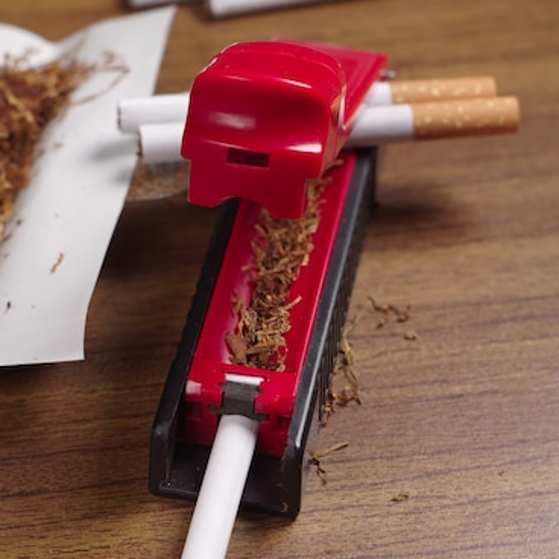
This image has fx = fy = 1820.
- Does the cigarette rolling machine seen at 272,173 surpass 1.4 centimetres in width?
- yes
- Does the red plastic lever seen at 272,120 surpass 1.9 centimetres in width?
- yes
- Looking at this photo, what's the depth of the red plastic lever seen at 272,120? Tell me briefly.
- Roughly 36.8 centimetres.
